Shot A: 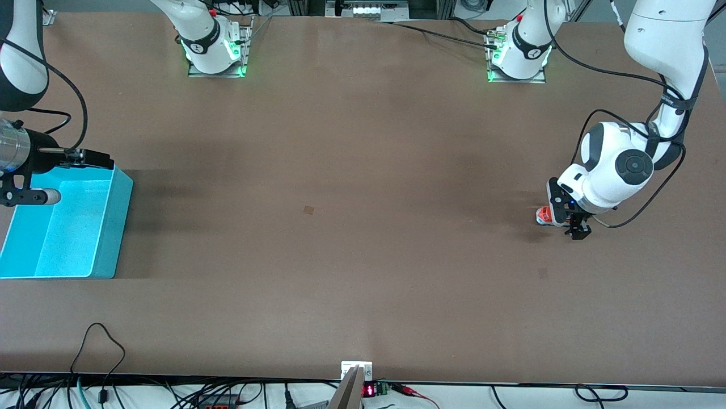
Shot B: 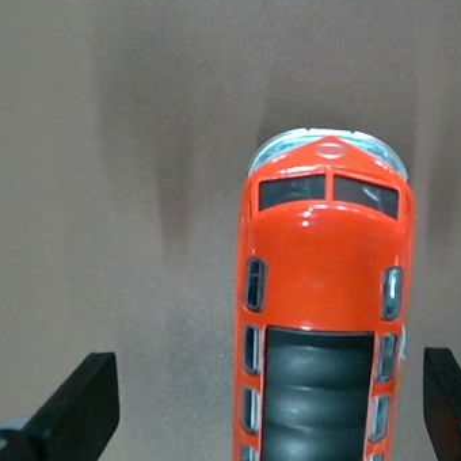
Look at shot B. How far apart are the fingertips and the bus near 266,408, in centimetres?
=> 3.2
